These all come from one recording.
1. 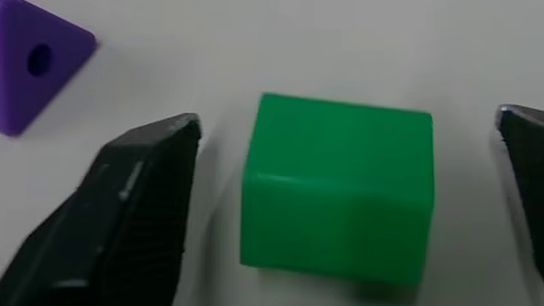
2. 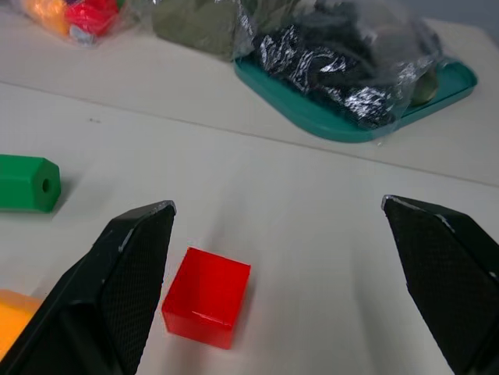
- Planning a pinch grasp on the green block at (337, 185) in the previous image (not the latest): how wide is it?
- 1.2 inches.
